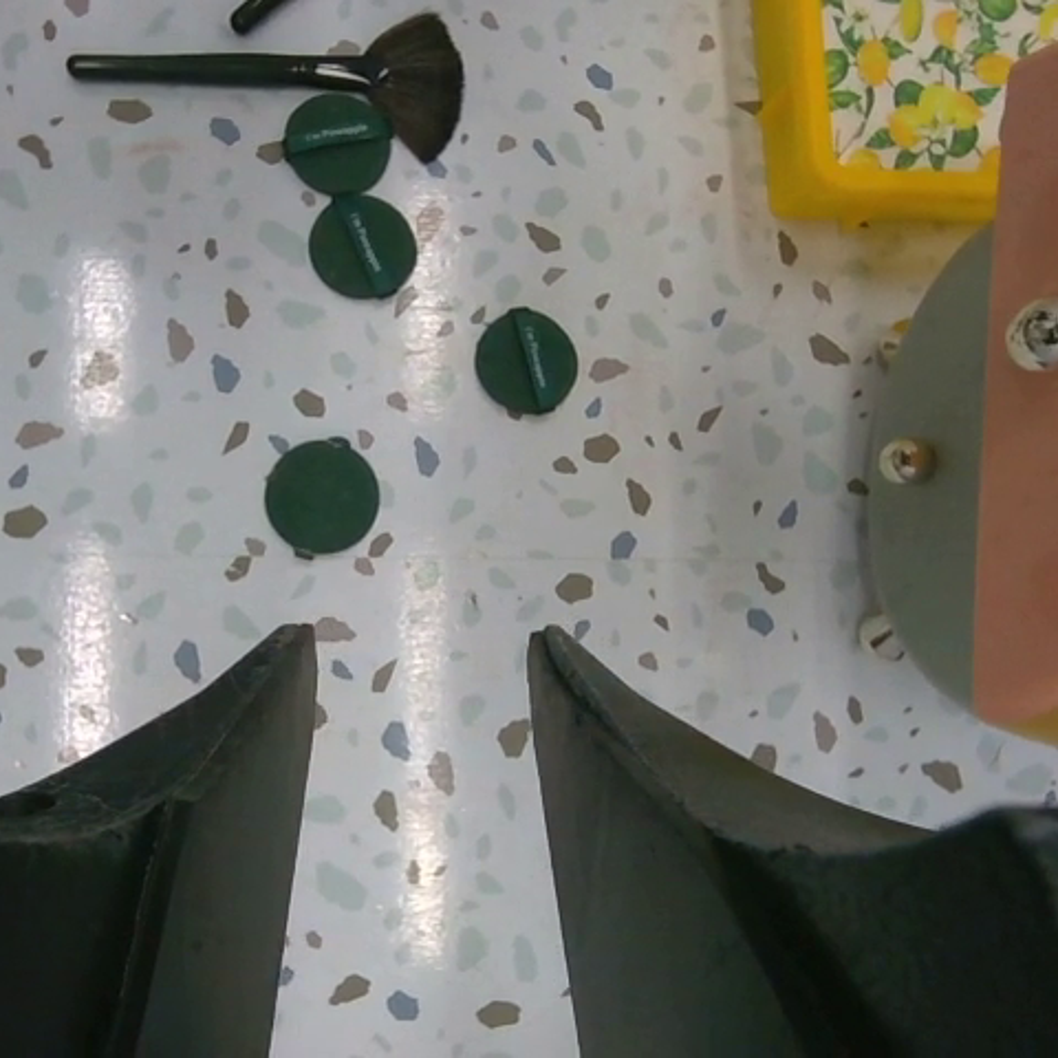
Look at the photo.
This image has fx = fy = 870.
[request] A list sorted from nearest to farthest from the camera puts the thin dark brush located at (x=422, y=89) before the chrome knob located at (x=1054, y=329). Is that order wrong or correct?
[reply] wrong
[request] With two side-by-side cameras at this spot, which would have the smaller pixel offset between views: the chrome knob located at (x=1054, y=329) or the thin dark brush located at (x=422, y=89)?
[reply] the thin dark brush
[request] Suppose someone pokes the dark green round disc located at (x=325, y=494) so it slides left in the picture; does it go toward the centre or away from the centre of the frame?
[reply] away from the centre
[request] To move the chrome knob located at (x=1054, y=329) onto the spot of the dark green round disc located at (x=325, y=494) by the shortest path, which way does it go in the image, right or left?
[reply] left
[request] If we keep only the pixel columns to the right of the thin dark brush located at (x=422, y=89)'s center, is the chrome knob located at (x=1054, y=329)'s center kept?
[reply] yes
